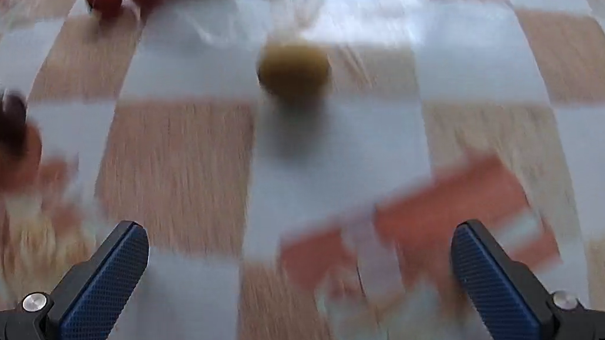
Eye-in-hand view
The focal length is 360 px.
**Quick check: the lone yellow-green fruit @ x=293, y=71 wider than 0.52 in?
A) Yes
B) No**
A

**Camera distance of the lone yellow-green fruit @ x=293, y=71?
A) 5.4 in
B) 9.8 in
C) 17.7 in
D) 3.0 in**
A

